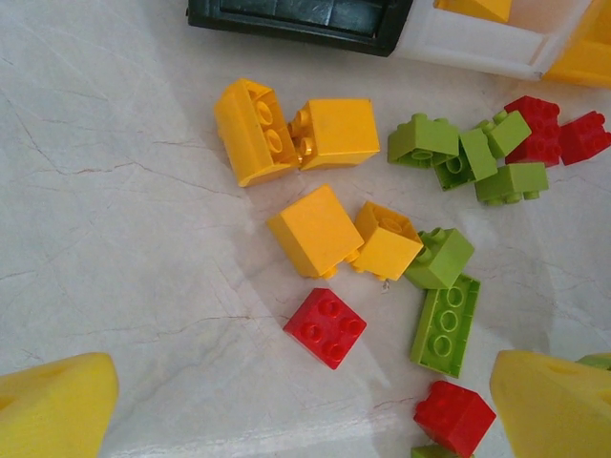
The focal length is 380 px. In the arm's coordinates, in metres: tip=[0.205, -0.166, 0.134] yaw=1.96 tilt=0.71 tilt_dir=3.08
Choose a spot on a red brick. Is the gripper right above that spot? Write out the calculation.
Red brick: pixel (326, 327)
Where the gripper would land: (225, 331)
Gap right in the image ≈ 0.051 m
Gap up in the image ≈ 0.002 m
Image right, in the arm's axes = (cos(yaw), sin(yaw)) = (cos(1.96), sin(1.96)) = (-0.379, 0.925)
Image up, in the arm's axes = (-sin(yaw), cos(yaw)) = (-0.925, -0.379)
Move = gap right × image right + gap up × image up = 0.051 × (-0.379, 0.925) + 0.002 × (-0.925, -0.379) = (-0.021, 0.046) m
Target = tip + move = (0.205, -0.166) + (-0.021, 0.046) = (0.184, -0.120) m
Length of the move = √((-0.021)² + 0.046²) = 0.051 m
Lined up (within 0.02 m)? 0.051 ≥ 0.02, so no
